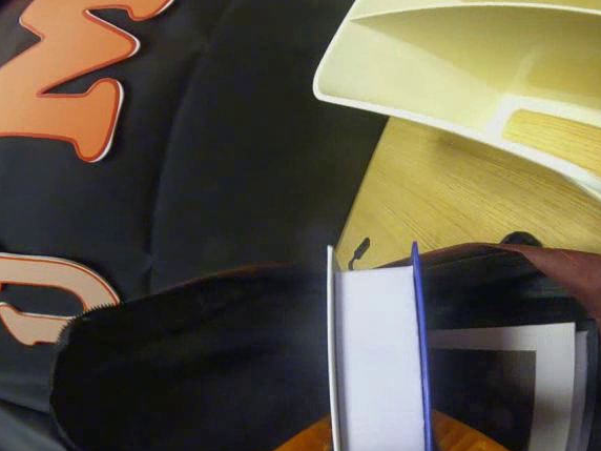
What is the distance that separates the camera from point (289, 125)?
462 millimetres

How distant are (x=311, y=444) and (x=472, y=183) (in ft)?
0.99

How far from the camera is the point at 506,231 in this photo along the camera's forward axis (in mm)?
250

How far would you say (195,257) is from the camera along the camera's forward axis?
51.2 cm

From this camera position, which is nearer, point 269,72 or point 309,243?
point 269,72

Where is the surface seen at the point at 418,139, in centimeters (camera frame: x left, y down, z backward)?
(-15.4, -13.8, -42.9)

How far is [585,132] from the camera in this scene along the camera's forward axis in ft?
0.60

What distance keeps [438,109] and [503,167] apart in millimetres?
85

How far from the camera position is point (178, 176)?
1.440 ft

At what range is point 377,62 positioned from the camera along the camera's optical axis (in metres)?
0.24

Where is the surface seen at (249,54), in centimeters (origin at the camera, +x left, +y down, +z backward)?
(7.7, -25.2, -38.2)

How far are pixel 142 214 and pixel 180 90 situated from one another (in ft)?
0.64

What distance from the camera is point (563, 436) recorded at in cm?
11.4

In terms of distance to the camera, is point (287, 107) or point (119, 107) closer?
point (119, 107)

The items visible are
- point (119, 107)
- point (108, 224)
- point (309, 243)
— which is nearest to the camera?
point (119, 107)

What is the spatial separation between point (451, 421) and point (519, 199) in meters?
0.22

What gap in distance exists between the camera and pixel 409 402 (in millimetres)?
100

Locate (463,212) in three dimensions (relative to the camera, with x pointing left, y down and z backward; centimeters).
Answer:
(-16.2, -1.9, -31.2)

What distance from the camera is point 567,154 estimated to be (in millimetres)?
200

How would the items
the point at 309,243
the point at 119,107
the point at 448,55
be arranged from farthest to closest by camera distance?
the point at 309,243
the point at 119,107
the point at 448,55

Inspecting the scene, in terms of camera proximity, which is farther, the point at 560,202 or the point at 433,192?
the point at 433,192

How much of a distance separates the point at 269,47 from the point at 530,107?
318 mm

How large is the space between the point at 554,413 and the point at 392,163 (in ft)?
1.41
